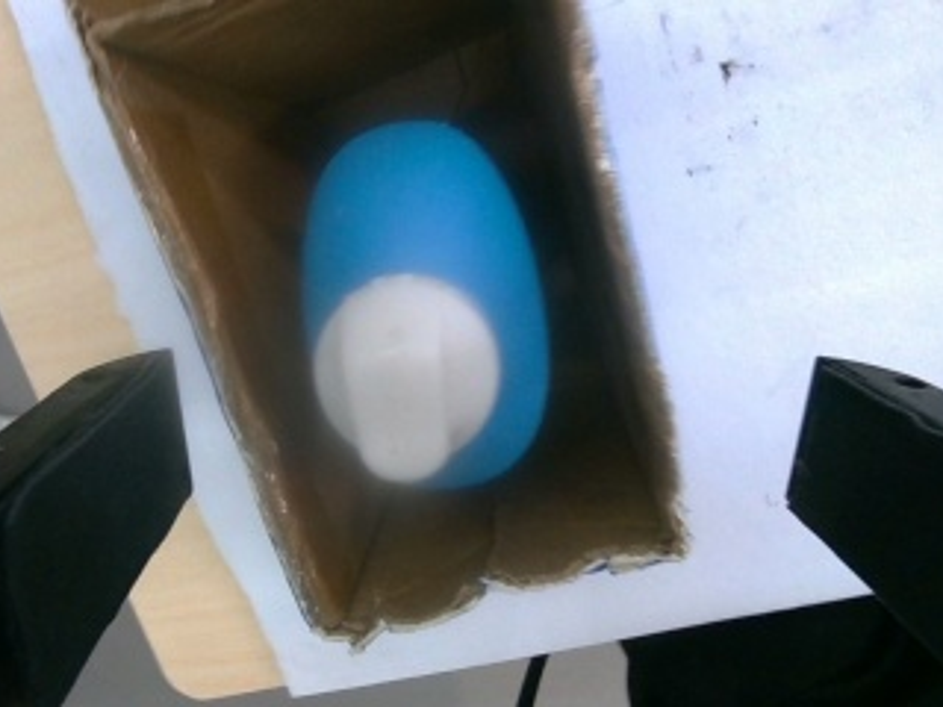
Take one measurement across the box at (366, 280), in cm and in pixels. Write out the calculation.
True size ≈ 9.8 cm
Endpoints: (197, 326), (621, 213)
Size in the image = √((621 - 197)² + (326 - 213)²) = 439 px
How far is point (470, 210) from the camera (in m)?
0.13
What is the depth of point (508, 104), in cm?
27.6
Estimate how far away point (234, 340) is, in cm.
15.6
